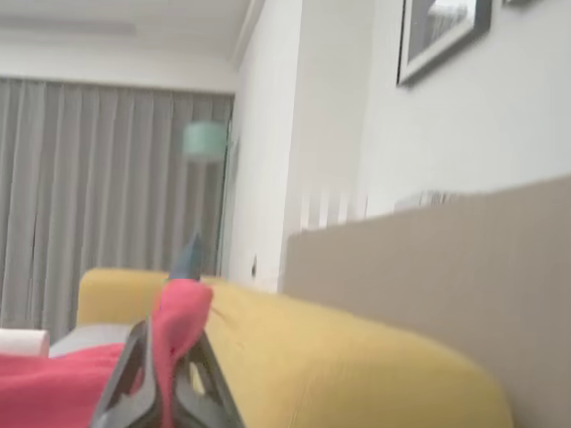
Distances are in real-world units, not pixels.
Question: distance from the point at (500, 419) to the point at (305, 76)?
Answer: 5.4 ft

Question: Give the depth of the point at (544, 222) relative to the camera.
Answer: 2.3 ft

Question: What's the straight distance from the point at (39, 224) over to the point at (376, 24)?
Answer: 9.0 ft

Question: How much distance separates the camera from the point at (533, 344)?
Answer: 2.2 ft

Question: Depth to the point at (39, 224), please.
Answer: 11.6 ft

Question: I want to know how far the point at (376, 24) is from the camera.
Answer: 6.9 ft

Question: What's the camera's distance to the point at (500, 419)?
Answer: 2.0 ft

